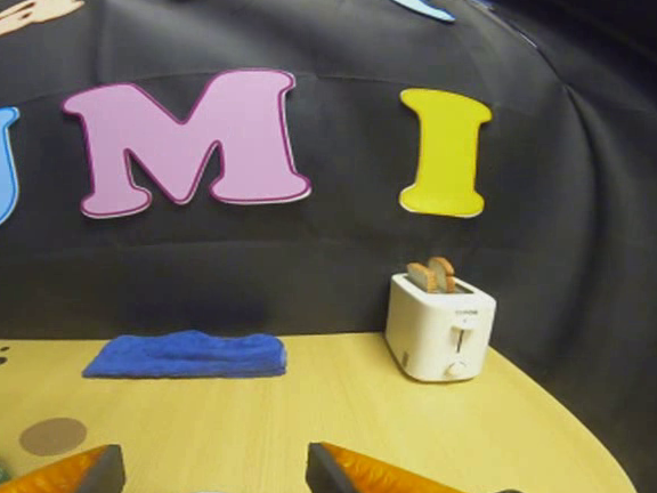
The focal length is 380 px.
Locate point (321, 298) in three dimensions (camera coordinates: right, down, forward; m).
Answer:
(-0.014, 0.113, 0.703)

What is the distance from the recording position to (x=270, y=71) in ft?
1.85

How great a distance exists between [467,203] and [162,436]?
0.69 metres

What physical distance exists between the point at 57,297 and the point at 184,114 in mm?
475

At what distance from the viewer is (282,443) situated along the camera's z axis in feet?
1.26

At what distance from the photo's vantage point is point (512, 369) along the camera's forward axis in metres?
0.61

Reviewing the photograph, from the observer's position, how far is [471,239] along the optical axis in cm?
71.5

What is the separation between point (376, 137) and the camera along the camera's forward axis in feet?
2.06

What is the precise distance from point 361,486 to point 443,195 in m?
0.65

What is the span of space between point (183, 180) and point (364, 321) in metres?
0.47

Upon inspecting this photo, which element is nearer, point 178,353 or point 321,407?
point 321,407

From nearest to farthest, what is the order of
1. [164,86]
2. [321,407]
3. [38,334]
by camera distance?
1. [321,407]
2. [164,86]
3. [38,334]

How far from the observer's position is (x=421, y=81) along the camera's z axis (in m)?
0.62

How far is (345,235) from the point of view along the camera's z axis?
670 millimetres

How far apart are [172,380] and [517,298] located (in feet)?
2.49

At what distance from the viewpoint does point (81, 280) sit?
0.57 m

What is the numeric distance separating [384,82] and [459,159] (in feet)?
0.67

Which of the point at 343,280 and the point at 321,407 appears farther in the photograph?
the point at 343,280

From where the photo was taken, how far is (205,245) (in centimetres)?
61.7

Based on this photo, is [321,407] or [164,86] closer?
[321,407]

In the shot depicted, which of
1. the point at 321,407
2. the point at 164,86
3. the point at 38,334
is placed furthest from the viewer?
the point at 38,334

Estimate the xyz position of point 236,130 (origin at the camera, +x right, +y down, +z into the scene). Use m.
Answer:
(-0.136, -0.223, 0.572)

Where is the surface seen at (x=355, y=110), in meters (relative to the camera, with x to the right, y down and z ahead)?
(0.063, -0.271, 0.609)
